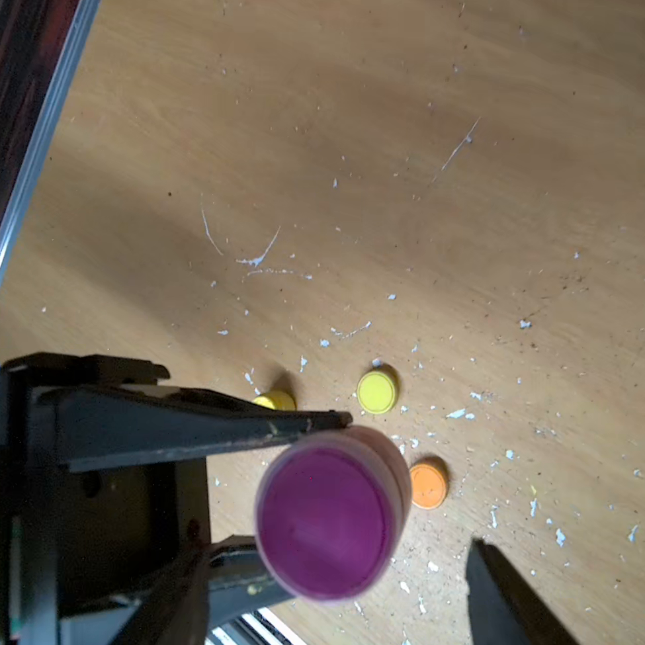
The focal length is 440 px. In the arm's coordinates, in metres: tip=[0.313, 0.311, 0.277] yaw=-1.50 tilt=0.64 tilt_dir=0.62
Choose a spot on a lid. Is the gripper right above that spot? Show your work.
Lid: pixel (325, 521)
Where the gripper would land: (329, 572)
Offset right in the image ≈ 0.001 m
Offset up in the image ≈ 0.011 m
Image right, in the arm's axes = (cos(yaw), sin(yaw)) = (cos(-1.50), sin(-1.50)) = (0.071, -0.997)
Image up, in the arm's axes = (-sin(yaw), cos(yaw)) = (0.997, 0.071)
Move = offset right * image right + offset up * image up = 0.001 * (0.071, -0.997) + 0.011 * (0.997, 0.071) = (0.011, 0.000) m
Goal = tip + move = (0.313, 0.311) + (0.011, 0.000) = (0.324, 0.311) m
Length of the move = sqrt(0.011^2 + 0.000^2) = 0.011 m
Lined up (within 0.02 m)? 0.011 < 0.02, so yes
